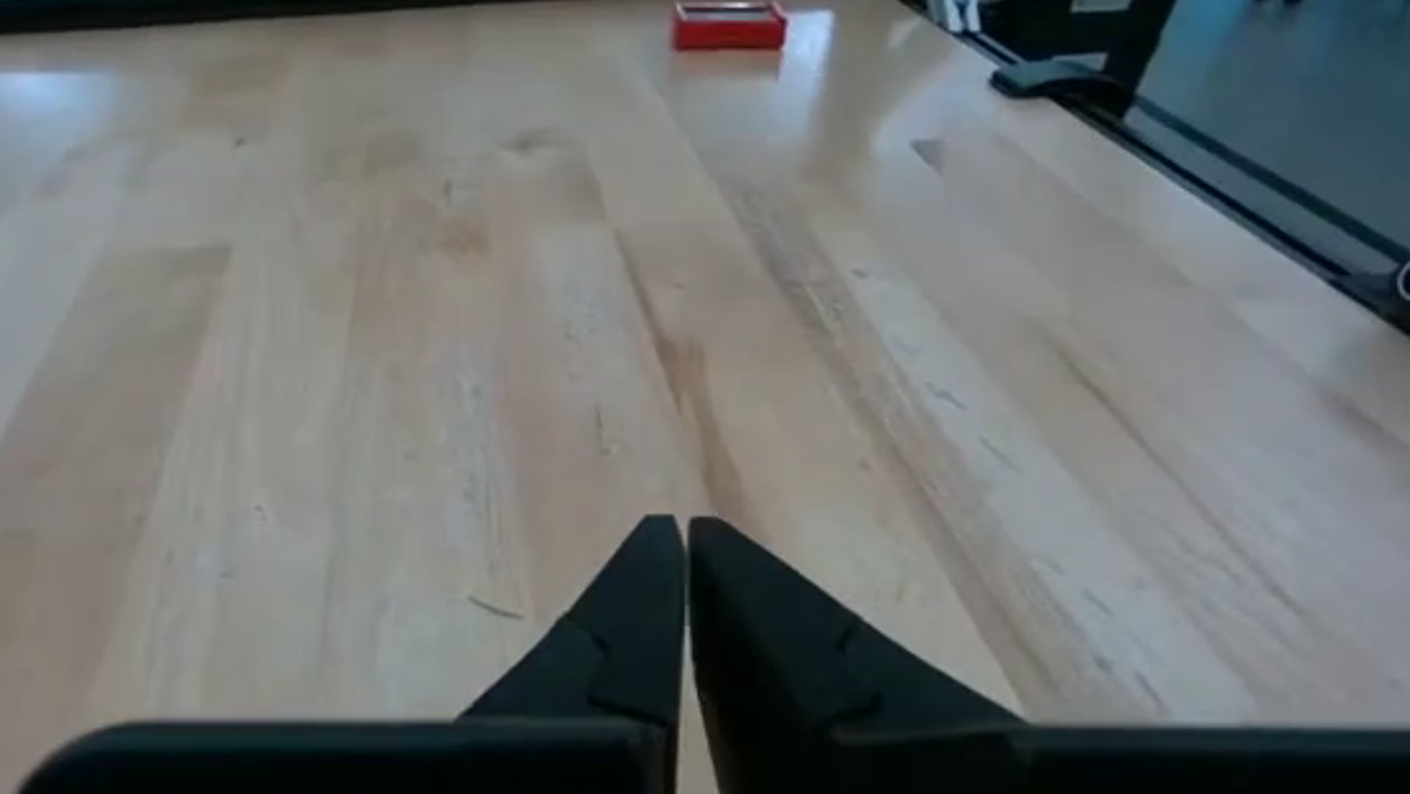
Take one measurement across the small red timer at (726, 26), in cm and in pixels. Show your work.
True span: about 5.9 cm
Endpoints: (675, 26), (785, 26)
Span in the image = 785 - 675 = 110 px
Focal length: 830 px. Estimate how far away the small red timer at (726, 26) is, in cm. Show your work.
Distance = focal length * true span / span in the image = 830 * 5.9 / 110 = 44.5 cm
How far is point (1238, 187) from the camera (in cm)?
32.9
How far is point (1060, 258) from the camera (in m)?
0.287
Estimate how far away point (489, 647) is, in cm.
17.4
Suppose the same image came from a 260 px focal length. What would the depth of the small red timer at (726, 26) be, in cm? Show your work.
Distance = focal length * true span / span in the image = 260 * 5.9 / 110 = 13.9 cm
